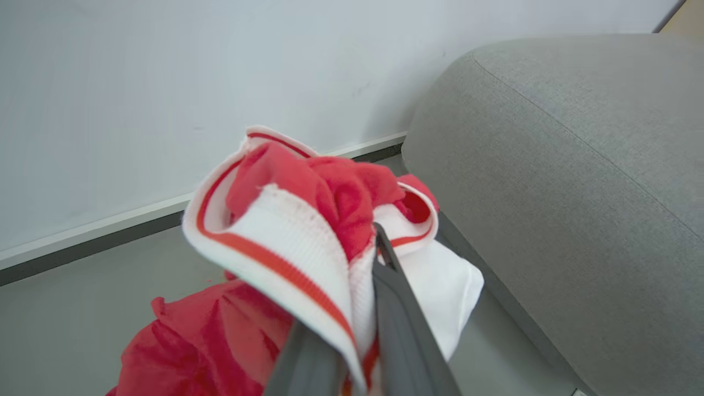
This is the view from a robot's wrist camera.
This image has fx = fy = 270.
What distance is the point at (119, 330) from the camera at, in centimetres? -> Around 39.6 cm.
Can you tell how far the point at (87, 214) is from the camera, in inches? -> Looks like 15.8 in.
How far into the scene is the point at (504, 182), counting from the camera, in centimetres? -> Around 37.1 cm.
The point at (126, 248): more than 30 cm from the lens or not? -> yes
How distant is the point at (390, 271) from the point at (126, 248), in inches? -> roughly 22.6 in
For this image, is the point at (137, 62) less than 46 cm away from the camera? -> yes
